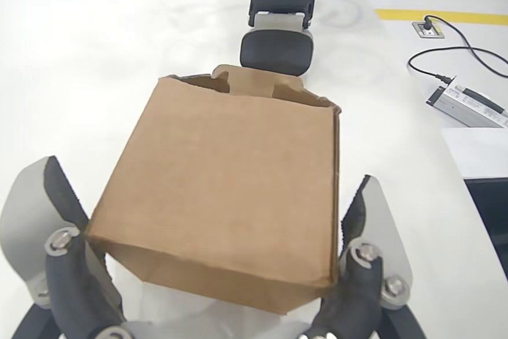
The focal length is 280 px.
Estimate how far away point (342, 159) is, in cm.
20.5
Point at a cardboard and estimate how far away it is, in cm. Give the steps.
Pixel: (219, 198)
Opposite edges: (121, 155), (336, 206)
Apparent size = √((336 - 121)² + (206 - 155)²) = 221 px
Physical size ≈ 8.1 cm
Depth = focal length · physical size / apparent size = 280 · 8.1 / 221 = 10.3 cm
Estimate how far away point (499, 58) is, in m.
1.146
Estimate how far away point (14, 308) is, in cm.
14.8
